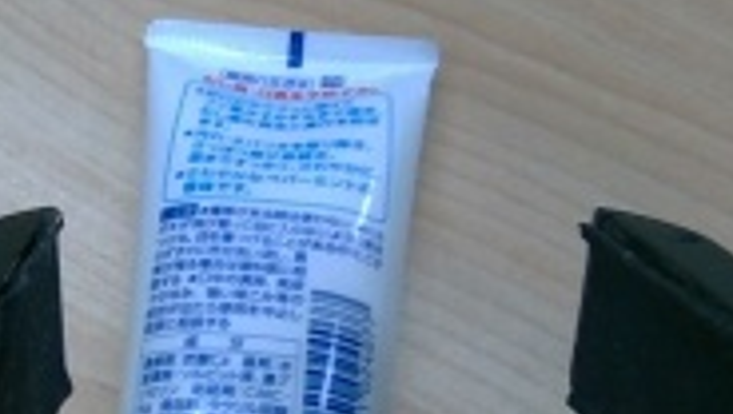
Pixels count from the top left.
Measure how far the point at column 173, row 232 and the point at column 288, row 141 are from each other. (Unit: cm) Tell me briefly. Somewhere around 3.0cm.
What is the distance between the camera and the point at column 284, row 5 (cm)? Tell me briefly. Close to 19.5cm.
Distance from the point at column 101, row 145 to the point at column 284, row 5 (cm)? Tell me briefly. Close to 5.2cm.
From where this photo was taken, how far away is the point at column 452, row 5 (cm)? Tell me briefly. Approximately 19.8cm.
